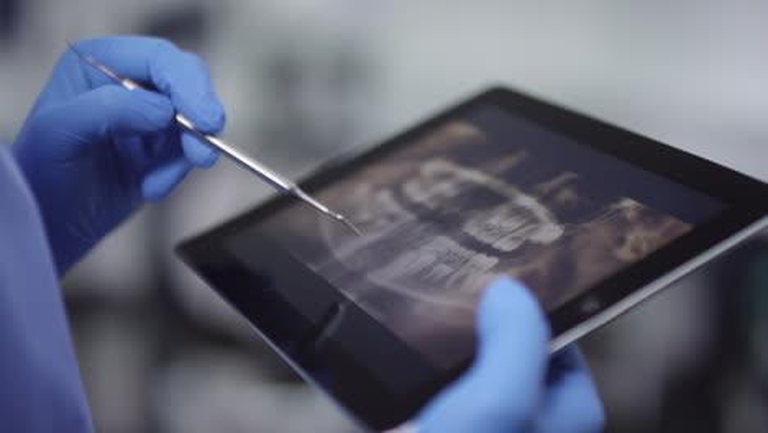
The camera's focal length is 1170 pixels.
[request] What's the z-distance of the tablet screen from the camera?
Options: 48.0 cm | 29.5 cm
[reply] 48.0 cm
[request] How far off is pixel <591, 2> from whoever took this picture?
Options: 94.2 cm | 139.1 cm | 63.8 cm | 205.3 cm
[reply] 63.8 cm
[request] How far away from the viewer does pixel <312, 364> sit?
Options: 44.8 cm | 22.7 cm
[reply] 44.8 cm
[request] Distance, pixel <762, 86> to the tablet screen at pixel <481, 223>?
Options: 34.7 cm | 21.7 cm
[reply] 21.7 cm
